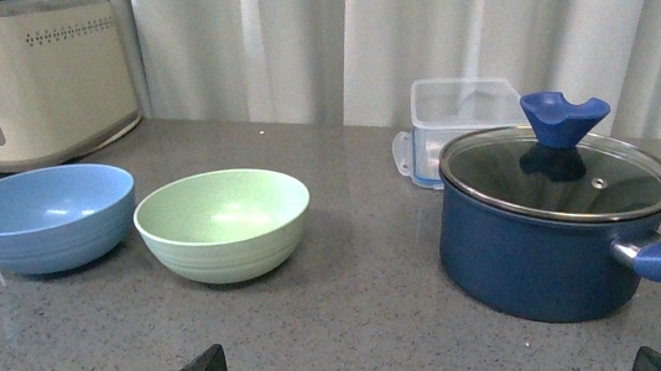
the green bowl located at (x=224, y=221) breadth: 121 mm
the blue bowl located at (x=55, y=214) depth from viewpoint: 442 mm
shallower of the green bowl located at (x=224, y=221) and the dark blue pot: The dark blue pot
